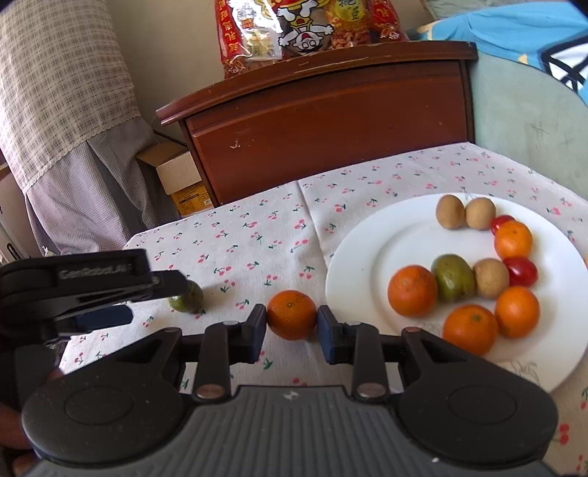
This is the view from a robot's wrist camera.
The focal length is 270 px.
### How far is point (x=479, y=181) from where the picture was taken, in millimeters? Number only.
258

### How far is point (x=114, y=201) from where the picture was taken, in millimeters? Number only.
470

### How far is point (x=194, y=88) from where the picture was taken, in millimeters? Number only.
676

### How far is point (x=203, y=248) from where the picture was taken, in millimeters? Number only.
306

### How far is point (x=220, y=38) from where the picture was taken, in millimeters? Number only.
451

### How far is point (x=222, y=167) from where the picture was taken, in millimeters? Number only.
399

